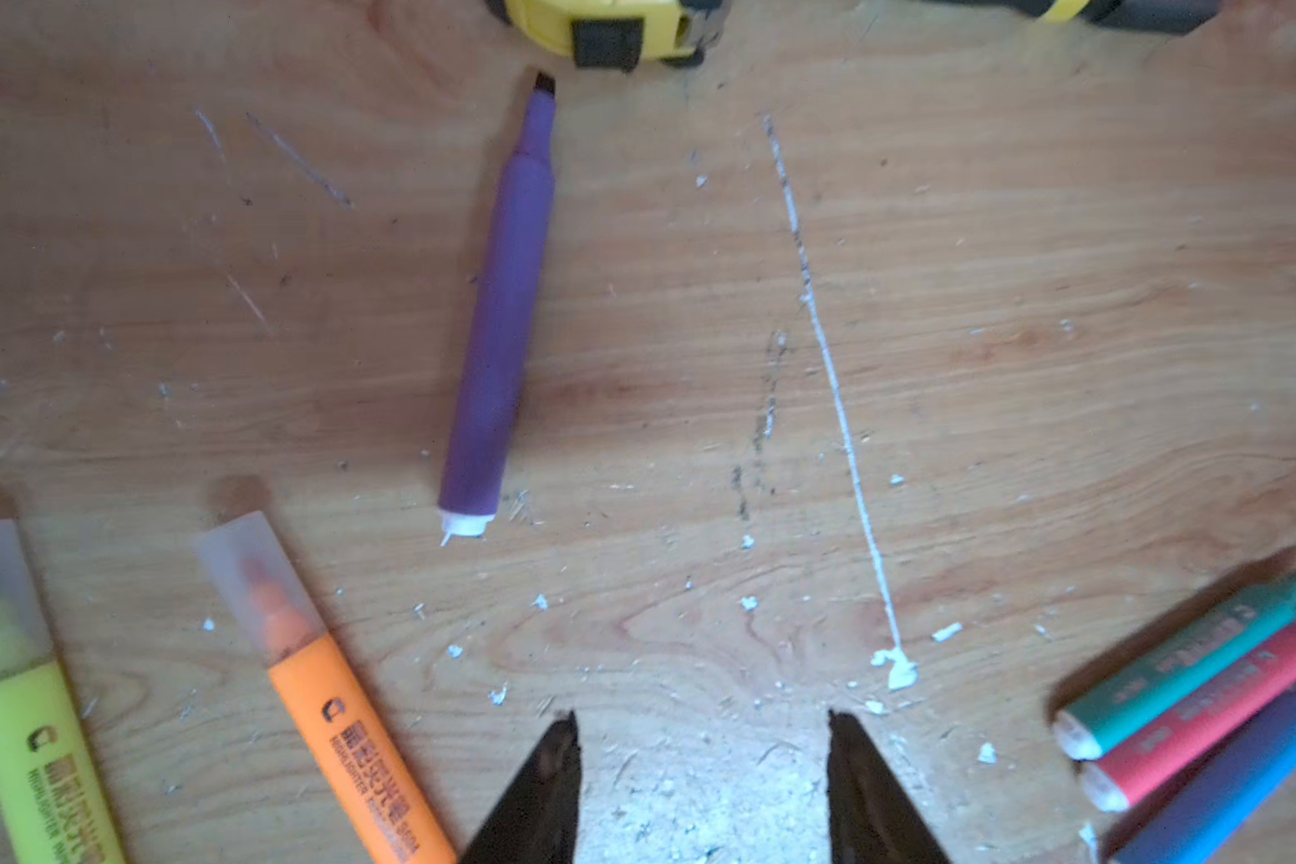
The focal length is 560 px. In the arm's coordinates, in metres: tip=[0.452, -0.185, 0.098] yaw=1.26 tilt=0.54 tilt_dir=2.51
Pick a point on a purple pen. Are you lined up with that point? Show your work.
Purple pen: at (505, 304)
Going straight down, the gripper lands at: (639, 616)
Offset right in the image ≈ -0.038 m
Offset up in the image ≈ 0.086 m
Image right, in the arm's axes = (cos(yaw), sin(yaw)) = (cos(1.26), sin(1.26)) = (0.306, 0.952)
Image up, in the arm's axes = (-sin(yaw), cos(yaw)) = (-0.952, 0.306)
Move = offset right × image right + offset up × image up = -0.038 × (0.306, 0.952) + 0.086 × (-0.952, 0.306) = (-0.093, -0.010) m
Goal = tip + move = (0.452, -0.185) + (-0.093, -0.010) = (0.359, -0.195) m
Length of the move = √((-0.093)² + (-0.010)²) = 0.094 m
Lined up (within 0.02 m)? 0.094 ≥ 0.02, so no
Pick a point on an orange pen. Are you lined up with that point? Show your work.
Orange pen: at (242, 555)
Going straight down, the gripper lands at: (639, 616)
Offset right in the image ≈ -0.107 m
Offset up in the image ≈ 0.022 m
Image right, in the arm's axes = (cos(yaw), sin(yaw)) = (cos(1.26), sin(1.26)) = (0.306, 0.952)
Image up, in the arm's axes = (-sin(yaw), cos(yaw)) = (-0.952, 0.306)
Move = offset right × image right + offset up × image up = -0.107 × (0.306, 0.952) + 0.022 × (-0.952, 0.306) = (-0.054, -0.095) m
Goal = tip + move = (0.452, -0.185) + (-0.054, -0.095) = (0.398, -0.280) m
Length of the move = √((-0.054)² + (-0.095)²) = 0.109 m
Lined up (within 0.02 m)? 0.109 ≥ 0.02, so no
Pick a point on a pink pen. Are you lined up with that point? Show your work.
Pink pen: at (1184, 732)
Going straight down, the gripper lands at: (639, 616)
Offset right in the image ≈ 0.190 m
Offset up in the image ≈ -0.046 m
Image right, in the arm's axes = (cos(yaw), sin(yaw)) = (cos(1.26), sin(1.26)) = (0.306, 0.952)
Image up, in the arm's axes = (-sin(yaw), cos(yaw)) = (-0.952, 0.306)
Move = offset right × image right + offset up × image up = 0.190 × (0.306, 0.952) + (-0.046) × (-0.952, 0.306) = (0.102, 0.167) m
Goal = tip + move = (0.452, -0.185) + (0.102, 0.167) = (0.554, -0.018) m
Length of the move = √(0.102² + 0.167²) = 0.196 m
Lined up (within 0.02 m)? 0.196 ≥ 0.02, so no
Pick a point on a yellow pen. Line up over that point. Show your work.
Yellow pen: at (25, 719)
Going straight down, the gripper lands at: (639, 616)
Offset right in the image ≈ -0.148 m
Offset up in the image ≈ -0.012 m
Image right, in the arm's axes = (cos(yaw), sin(yaw)) = (cos(1.26), sin(1.26)) = (0.306, 0.952)
Image up, in the arm's axes = (-sin(yaw), cos(yaw)) = (-0.952, 0.306)
Move = offset right × image right + offset up × image up = -0.148 × (0.306, 0.952) + (-0.012) × (-0.952, 0.306) = (-0.034, -0.145) m
Goal = tip + move = (0.452, -0.185) + (-0.034, -0.145) = (0.418, -0.330) m
Length of the move = √((-0.034)² + (-0.145)²) = 0.149 m
Lined up already (within 0.02 m)? 0.149 ≥ 0.02, so no
